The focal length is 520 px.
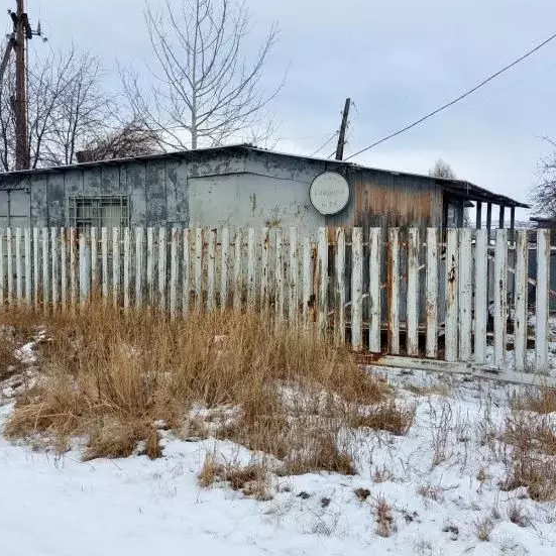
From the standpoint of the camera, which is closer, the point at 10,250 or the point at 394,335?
the point at 394,335

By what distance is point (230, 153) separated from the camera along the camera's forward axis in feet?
28.3

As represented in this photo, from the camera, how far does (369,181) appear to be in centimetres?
892

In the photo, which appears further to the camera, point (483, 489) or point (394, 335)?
point (394, 335)

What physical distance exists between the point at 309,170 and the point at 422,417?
5.47 meters

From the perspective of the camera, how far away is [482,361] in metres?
5.46

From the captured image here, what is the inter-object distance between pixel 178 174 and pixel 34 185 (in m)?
3.38

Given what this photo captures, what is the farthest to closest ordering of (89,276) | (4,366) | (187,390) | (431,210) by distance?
(431,210) > (89,276) > (4,366) > (187,390)

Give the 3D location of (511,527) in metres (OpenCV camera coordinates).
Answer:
(1.16, 1.25, 2.63)

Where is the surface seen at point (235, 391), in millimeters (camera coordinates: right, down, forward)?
(-352, 933, 4251)

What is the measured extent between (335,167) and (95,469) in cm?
657

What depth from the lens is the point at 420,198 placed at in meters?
9.66

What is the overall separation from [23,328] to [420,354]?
16.4ft

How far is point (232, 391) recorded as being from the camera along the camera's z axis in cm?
427

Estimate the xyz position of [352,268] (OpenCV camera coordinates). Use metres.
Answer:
(0.86, -0.11, 6.03)

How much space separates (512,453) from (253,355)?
2.35m

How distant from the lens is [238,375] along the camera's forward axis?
4.45 metres

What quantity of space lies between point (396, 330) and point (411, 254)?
34.2 inches

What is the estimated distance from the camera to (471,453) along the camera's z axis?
345 centimetres

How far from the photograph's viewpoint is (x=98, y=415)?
3731mm

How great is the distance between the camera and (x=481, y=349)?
5.45 meters

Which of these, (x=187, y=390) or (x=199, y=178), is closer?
(x=187, y=390)

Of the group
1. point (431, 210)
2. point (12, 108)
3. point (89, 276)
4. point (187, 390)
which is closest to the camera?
point (187, 390)
